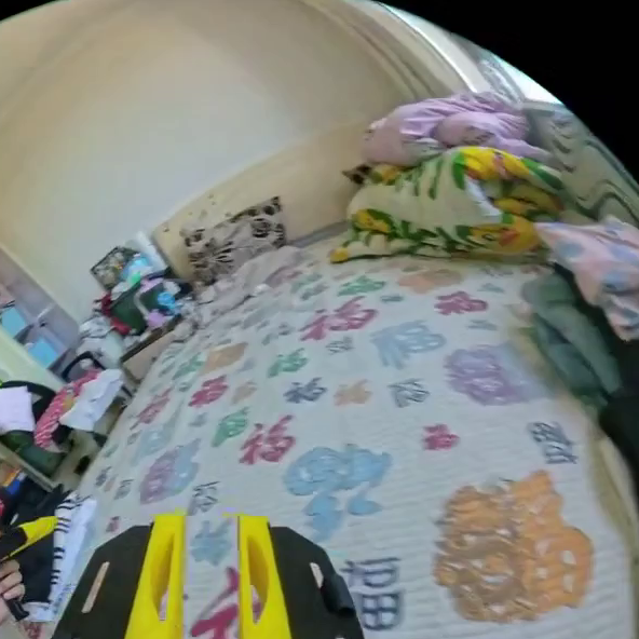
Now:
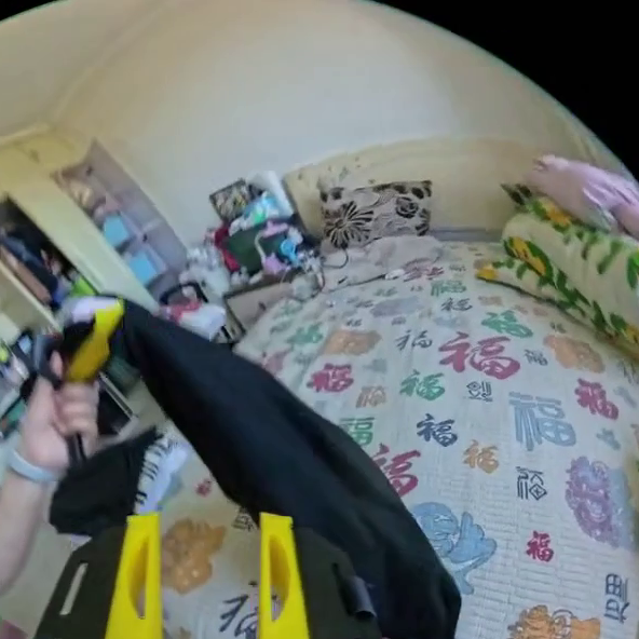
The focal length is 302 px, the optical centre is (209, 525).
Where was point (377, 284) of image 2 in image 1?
[246, 304]
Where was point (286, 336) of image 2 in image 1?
[172, 374]
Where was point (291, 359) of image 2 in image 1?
[176, 390]
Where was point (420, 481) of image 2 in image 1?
[297, 438]
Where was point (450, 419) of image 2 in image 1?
[316, 377]
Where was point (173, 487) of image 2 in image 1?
[87, 535]
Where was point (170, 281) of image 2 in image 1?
[69, 358]
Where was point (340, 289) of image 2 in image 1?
[215, 320]
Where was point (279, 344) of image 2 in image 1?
[166, 383]
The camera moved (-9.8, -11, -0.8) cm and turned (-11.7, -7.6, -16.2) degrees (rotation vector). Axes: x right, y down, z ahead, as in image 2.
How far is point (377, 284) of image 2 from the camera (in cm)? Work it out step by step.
Same point in image 1: (246, 304)
Lens distortion: too large to triangulate
Depth ≈ 90.3 cm
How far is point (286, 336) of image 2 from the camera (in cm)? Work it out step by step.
Same point in image 1: (172, 374)
Lens distortion: too large to triangulate
Depth ≈ 98.3 cm
